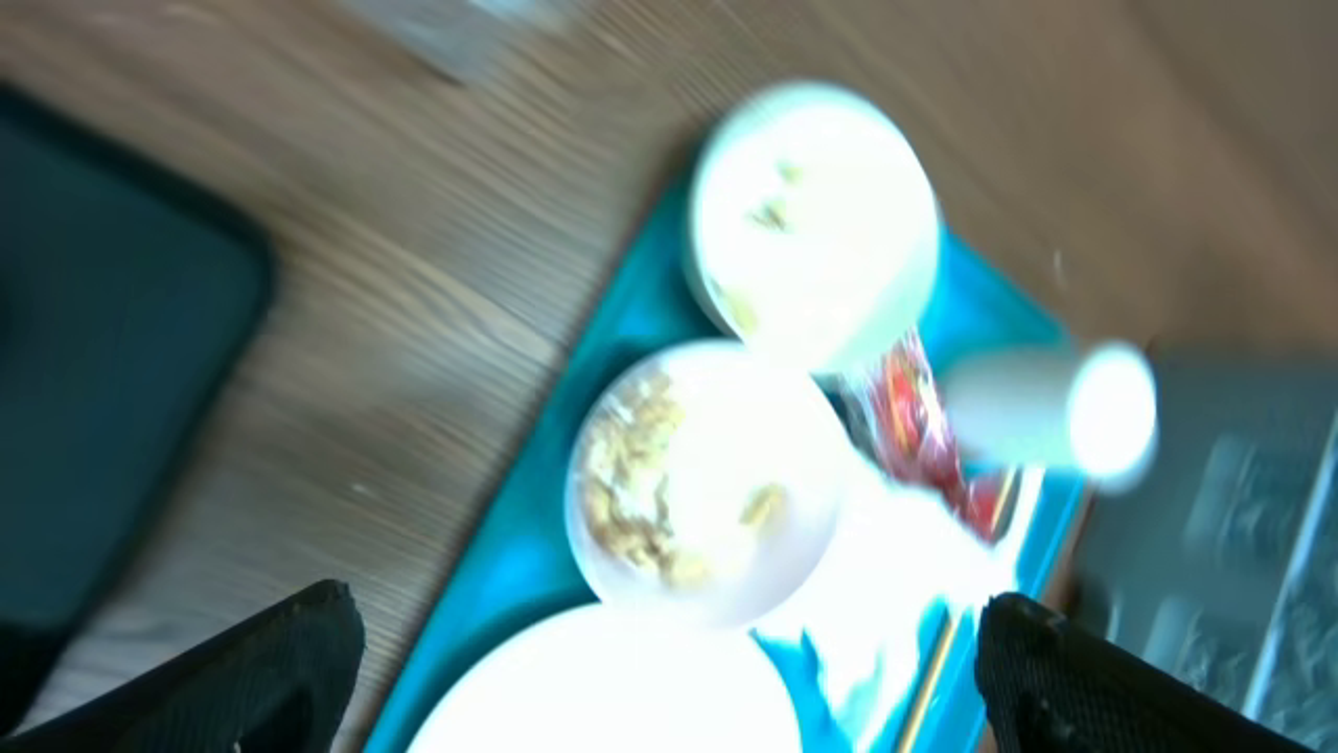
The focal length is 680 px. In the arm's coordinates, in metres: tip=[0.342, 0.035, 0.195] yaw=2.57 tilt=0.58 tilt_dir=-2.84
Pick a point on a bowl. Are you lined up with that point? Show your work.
Bowl: at (816, 229)
Spot straight below the gripper: (478, 447)
Gap right in the picture ≈ 0.156 m
Gap up in the picture ≈ 0.100 m
Picture right, in the arm's axes = (cos(yaw), sin(yaw)) = (cos(2.57), sin(2.57)) = (-0.841, 0.541)
Picture up, in the arm's axes = (-sin(yaw), cos(yaw)) = (-0.541, -0.841)
Move = gap right × picture right + gap up × picture up = 0.156 × (-0.841, 0.541) + 0.100 × (-0.541, -0.841) = (-0.185, 0.000) m
New position = tip + move = (0.342, 0.035) + (-0.185, 0.000) = (0.157, 0.035) m
Length of the move = √((-0.185)² + 0.000²) = 0.185 m
Lined up (within 0.02 m)? 0.185 ≥ 0.02, so no
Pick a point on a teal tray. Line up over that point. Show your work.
Teal tray: at (517, 582)
Spot straight below the gripper: (478, 447)
Gap right in the picture ≈ 0.015 m
Gap up in the picture ≈ -0.058 m
Picture right, in the arm's axes = (cos(yaw), sin(yaw)) = (cos(2.57), sin(2.57)) = (-0.841, 0.541)
Picture up, in the arm's axes = (-sin(yaw), cos(yaw)) = (-0.541, -0.841)
Move = gap right × picture right + gap up × picture up = 0.015 × (-0.841, 0.541) + (-0.058) × (-0.541, -0.841) = (0.019, 0.057) m
New position = tip + move = (0.342, 0.035) + (0.019, 0.057) = (0.361, 0.092) m
Length of the move = √(0.019² + 0.057²) = 0.060 m
Lined up to begin with (within 0.02 m)? 0.060 ≥ 0.02, so no
